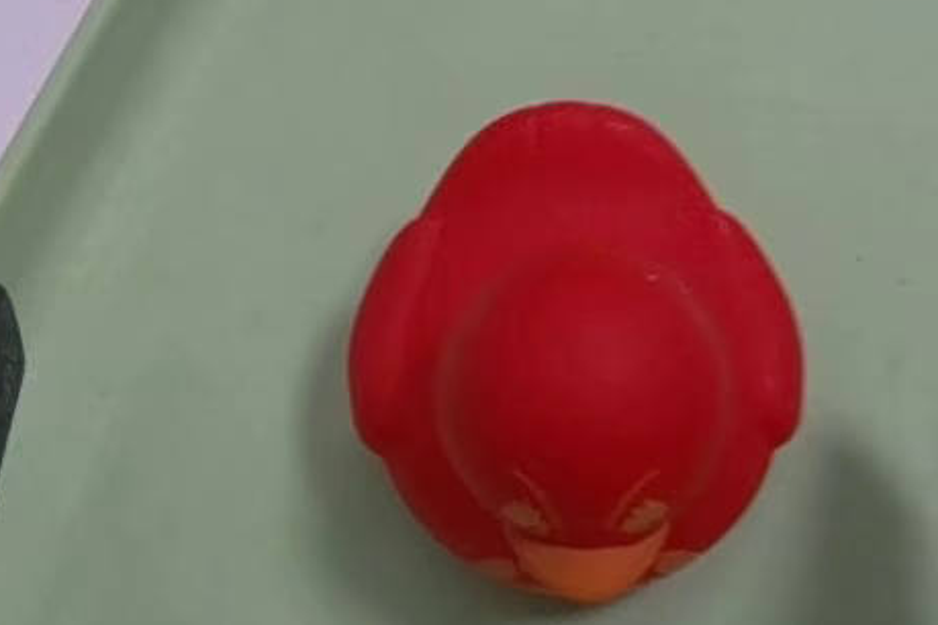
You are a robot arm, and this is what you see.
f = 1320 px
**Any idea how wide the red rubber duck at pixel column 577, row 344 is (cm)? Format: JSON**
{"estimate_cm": 4.4}

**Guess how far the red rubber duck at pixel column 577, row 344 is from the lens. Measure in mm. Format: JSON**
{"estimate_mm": 110}

